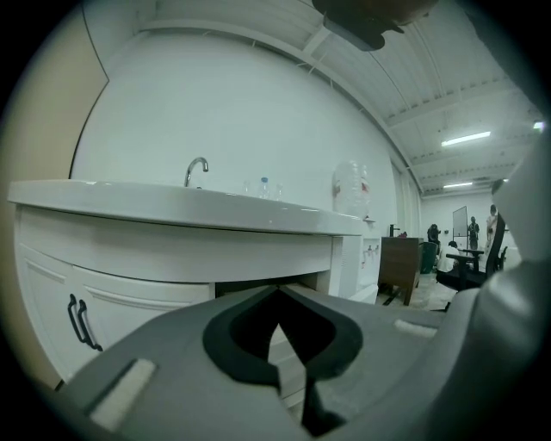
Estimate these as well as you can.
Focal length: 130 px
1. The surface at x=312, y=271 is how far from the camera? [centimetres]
Relative to the camera, the surface at x=312, y=271 sits at a depth of 30.1 cm.
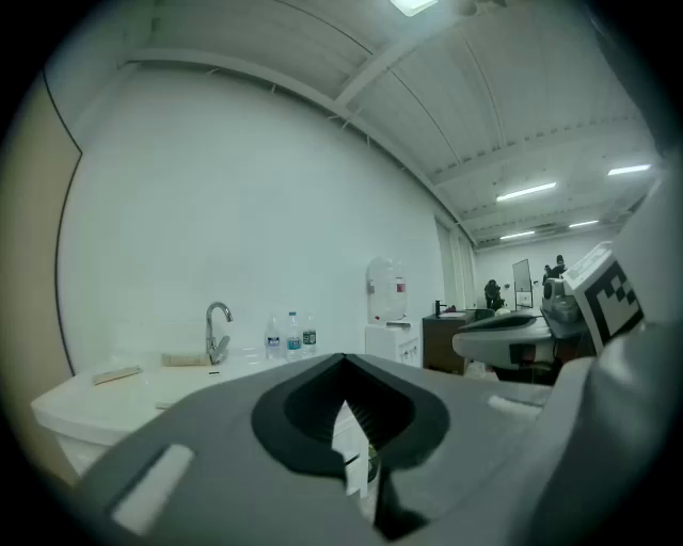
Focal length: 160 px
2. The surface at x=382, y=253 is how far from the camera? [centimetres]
Relative to the camera, the surface at x=382, y=253 sits at a depth of 134.1 cm.
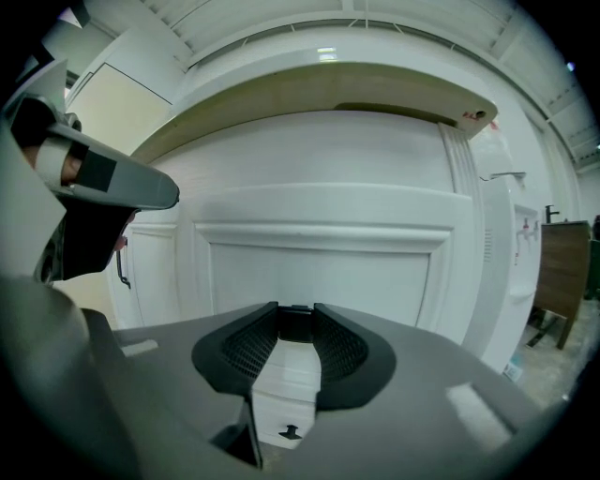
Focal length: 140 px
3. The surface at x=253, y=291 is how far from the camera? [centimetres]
Relative to the camera, the surface at x=253, y=291 sits at a depth of 13.6 cm.
